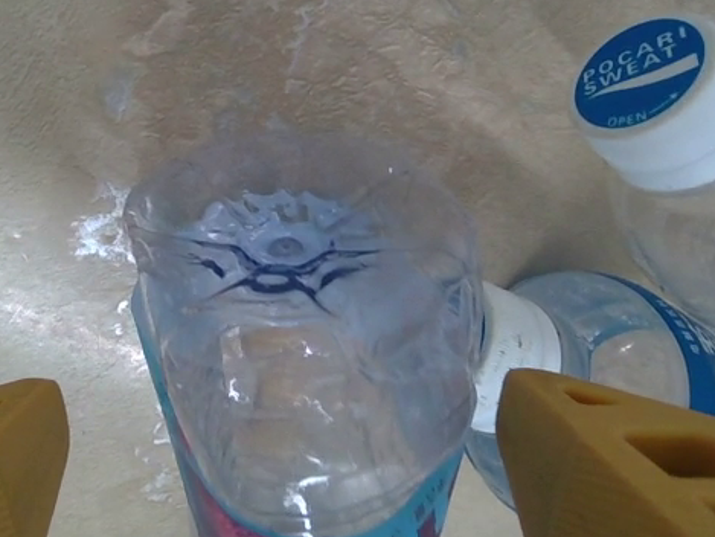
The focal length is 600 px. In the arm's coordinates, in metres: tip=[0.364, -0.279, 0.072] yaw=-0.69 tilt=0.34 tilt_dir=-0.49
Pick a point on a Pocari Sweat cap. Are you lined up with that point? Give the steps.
Pocari Sweat cap: pixel (659, 96)
Going straight down, the gripper lands at: (276, 400)
Gap right in the picture ≈ 0.079 m
Gap up in the picture ≈ 0.041 m
Picture right, in the arm's axes = (cos(yaw), sin(yaw)) = (cos(-0.69), sin(-0.69)) = (0.771, -0.637)
Picture up, in the arm's axes = (-sin(yaw), cos(yaw)) = (0.637, 0.771)
Move = gap right × picture right + gap up × picture up = 0.079 × (0.771, -0.637) + 0.041 × (0.637, 0.771) = (0.087, -0.019) m
New position = tip + move = (0.364, -0.279) + (0.087, -0.019) = (0.451, -0.298) m
Distance to move = √(0.087² + (-0.019)²) = 0.089 m
Lined up (within 0.02 m)? 0.089 ≥ 0.02, so no
